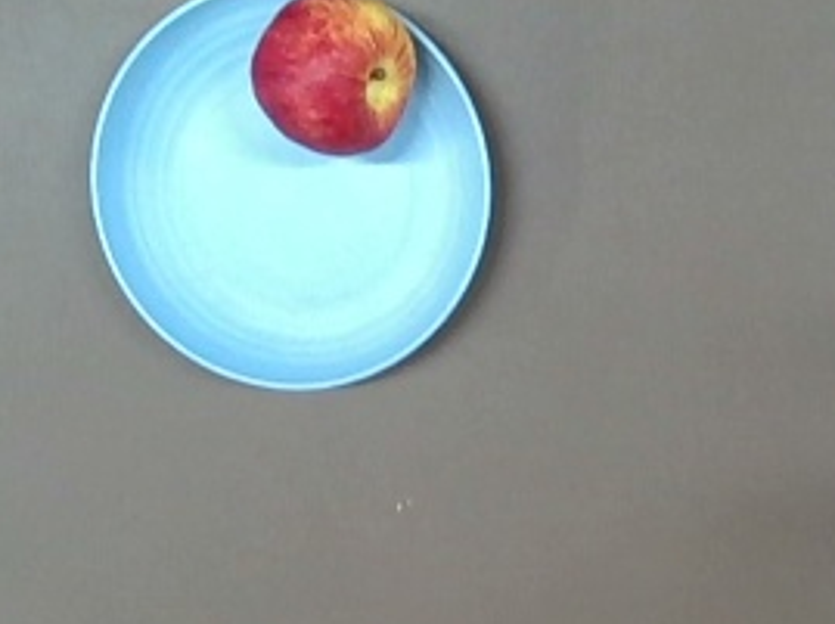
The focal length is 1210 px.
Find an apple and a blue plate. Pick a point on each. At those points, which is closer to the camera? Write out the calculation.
Apple: at (336, 69), depth ≈ 53.4 cm
Blue plate: at (271, 246), depth ≈ 61.3 cm
Comparison: 53.4 < 61.3
Closer to the camera: apple
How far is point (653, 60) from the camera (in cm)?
59.1
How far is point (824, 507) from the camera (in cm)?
63.2
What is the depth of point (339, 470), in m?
0.641
